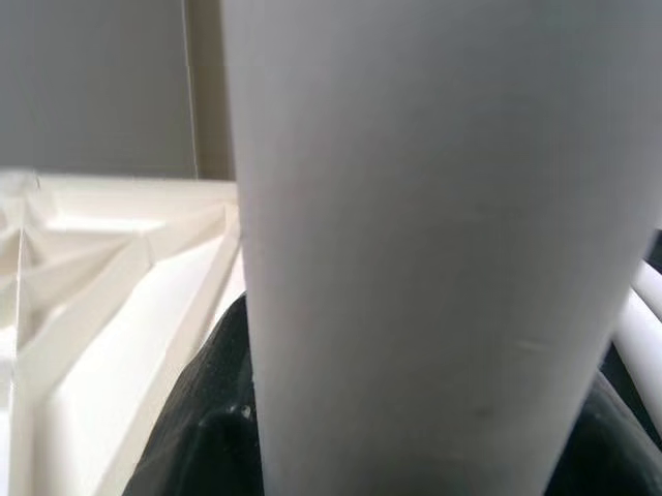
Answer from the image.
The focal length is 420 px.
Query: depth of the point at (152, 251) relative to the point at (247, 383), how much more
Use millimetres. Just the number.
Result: 273
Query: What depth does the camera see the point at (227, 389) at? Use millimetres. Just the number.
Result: 61
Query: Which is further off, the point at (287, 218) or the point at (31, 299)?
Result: point at (31, 299)
